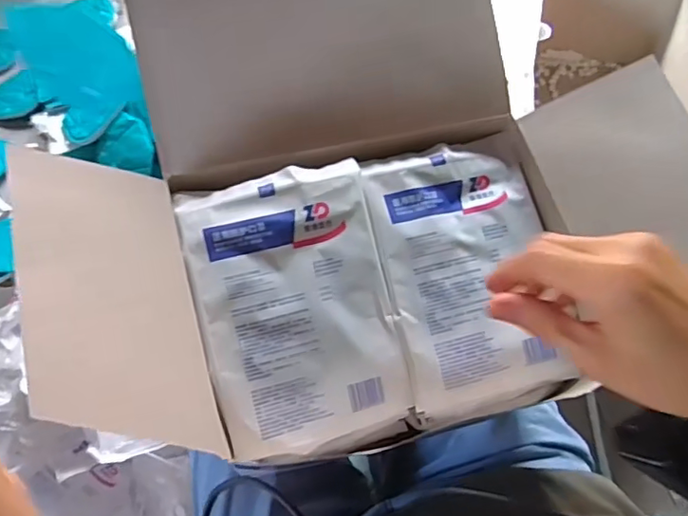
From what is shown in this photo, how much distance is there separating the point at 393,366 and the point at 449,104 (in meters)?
0.195

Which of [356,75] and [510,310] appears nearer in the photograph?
[510,310]

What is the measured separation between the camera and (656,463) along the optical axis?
0.289 metres

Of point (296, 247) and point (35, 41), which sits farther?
point (35, 41)

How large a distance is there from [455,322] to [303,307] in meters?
0.105

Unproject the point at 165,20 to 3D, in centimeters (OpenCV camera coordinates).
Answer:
(-11.7, -15.6, 36.9)

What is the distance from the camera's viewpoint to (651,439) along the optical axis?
29.2cm

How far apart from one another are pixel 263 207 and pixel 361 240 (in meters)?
0.070

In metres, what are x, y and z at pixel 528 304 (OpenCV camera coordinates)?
(0.091, 0.023, 0.278)

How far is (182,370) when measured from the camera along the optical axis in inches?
12.62

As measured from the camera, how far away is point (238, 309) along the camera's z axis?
1.200ft

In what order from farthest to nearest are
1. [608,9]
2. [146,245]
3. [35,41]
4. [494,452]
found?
1. [35,41]
2. [608,9]
3. [494,452]
4. [146,245]

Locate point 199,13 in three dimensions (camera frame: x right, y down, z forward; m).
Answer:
(-0.097, -0.164, 0.378)

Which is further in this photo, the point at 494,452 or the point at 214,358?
the point at 494,452

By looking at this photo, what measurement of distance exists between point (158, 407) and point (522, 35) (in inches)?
24.58

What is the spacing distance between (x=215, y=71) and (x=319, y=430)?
25.3 centimetres

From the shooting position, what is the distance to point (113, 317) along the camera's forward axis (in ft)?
0.995

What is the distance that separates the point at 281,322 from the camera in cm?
36.9

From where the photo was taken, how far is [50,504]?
0.761m

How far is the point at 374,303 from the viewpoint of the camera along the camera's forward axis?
382mm

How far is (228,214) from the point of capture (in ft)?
1.229

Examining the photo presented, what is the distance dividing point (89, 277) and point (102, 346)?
3.9cm

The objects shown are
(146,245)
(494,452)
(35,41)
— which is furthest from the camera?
(35,41)
